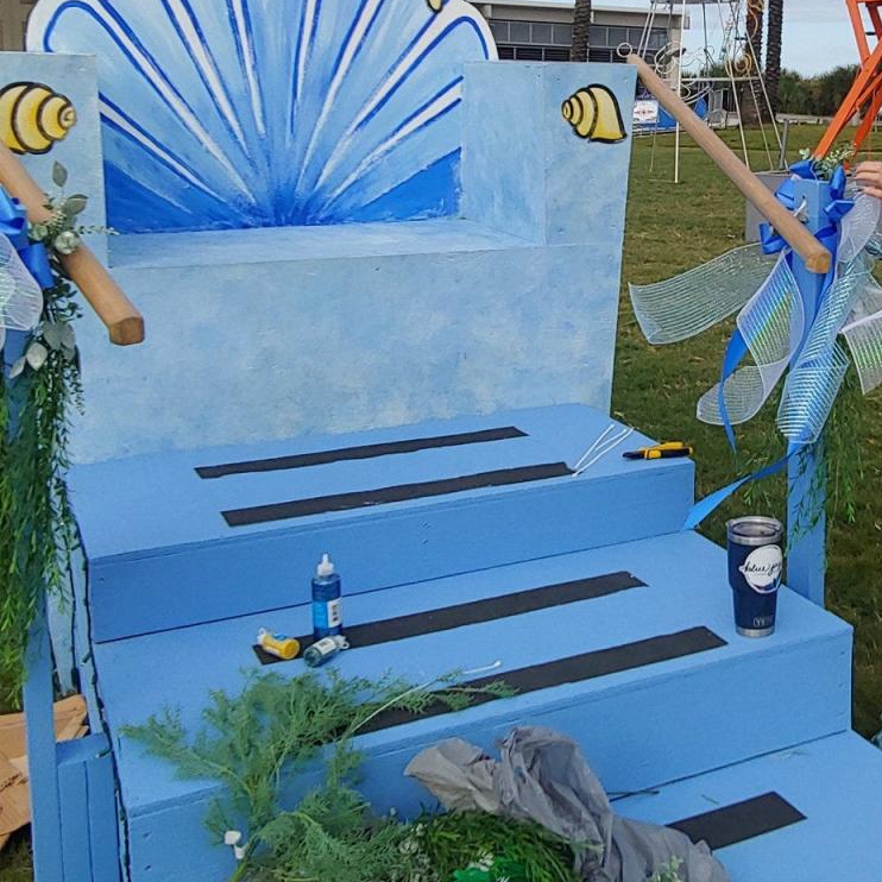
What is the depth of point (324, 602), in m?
2.45
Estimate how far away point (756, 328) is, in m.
2.76
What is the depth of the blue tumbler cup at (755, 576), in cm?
248.8
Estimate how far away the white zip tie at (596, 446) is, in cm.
326.2
